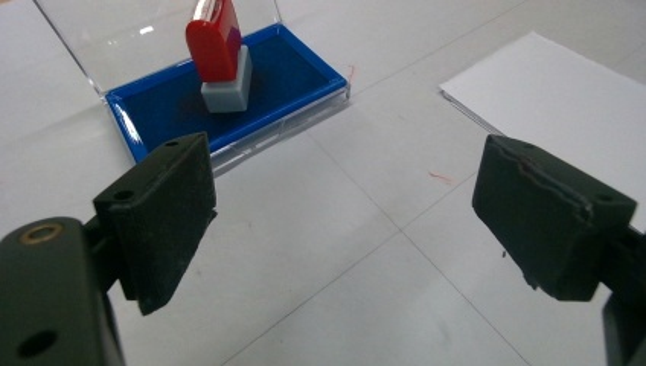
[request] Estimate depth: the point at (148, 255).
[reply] Looks like 6.8 centimeters.
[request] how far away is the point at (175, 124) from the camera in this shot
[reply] Roughly 19.7 centimeters from the viewpoint.
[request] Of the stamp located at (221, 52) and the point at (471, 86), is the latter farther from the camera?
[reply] yes
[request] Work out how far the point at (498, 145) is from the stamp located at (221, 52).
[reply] Somewhere around 14.2 centimeters.
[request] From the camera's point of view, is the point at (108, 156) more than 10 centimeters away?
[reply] yes
